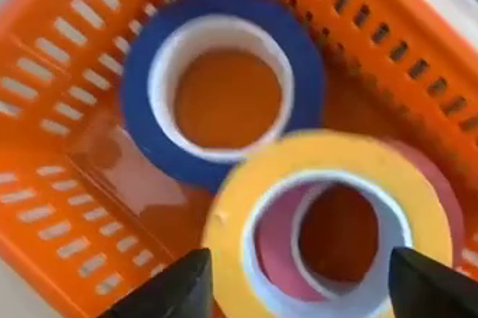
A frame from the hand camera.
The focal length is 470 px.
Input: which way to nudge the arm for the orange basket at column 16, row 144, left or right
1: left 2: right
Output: 1
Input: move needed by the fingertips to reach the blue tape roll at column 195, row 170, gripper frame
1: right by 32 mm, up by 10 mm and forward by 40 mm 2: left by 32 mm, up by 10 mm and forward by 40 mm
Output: 2
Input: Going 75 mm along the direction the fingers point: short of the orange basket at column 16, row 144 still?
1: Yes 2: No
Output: 2
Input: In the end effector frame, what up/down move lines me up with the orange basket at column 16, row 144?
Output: up by 17 mm
